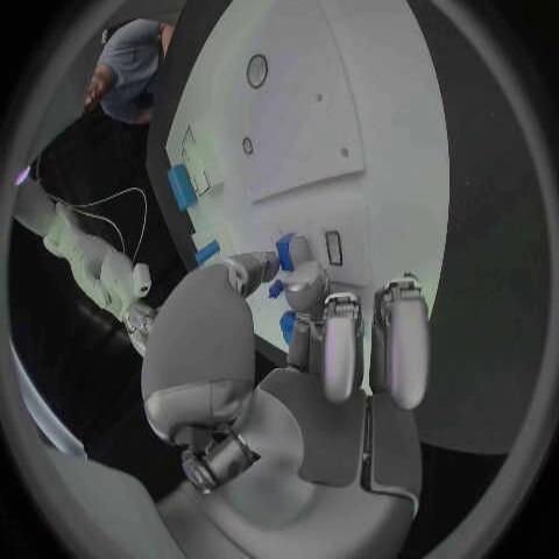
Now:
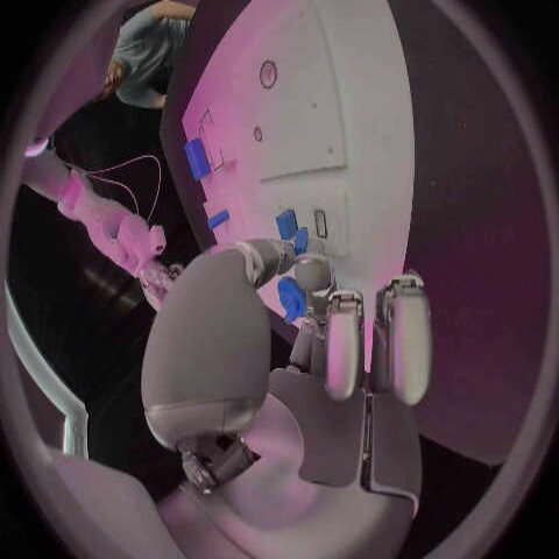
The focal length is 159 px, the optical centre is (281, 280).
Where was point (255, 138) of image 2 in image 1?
[245, 151]
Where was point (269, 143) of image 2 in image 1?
[262, 155]
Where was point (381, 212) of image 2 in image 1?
[410, 225]
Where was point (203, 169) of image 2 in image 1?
[188, 197]
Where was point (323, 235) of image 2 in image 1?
[337, 262]
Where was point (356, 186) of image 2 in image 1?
[378, 196]
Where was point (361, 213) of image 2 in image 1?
[385, 230]
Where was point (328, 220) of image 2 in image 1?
[344, 243]
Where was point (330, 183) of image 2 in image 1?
[343, 196]
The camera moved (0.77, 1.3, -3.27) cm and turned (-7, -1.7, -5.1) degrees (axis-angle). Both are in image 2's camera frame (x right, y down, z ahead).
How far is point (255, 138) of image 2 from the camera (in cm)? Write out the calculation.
Same point in image 1: (245, 151)
Lens distortion: too large to triangulate
Depth ≈ 14.3 cm
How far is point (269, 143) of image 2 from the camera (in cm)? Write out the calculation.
Same point in image 1: (262, 155)
Lens distortion: too large to triangulate
Depth ≈ 13.6 cm
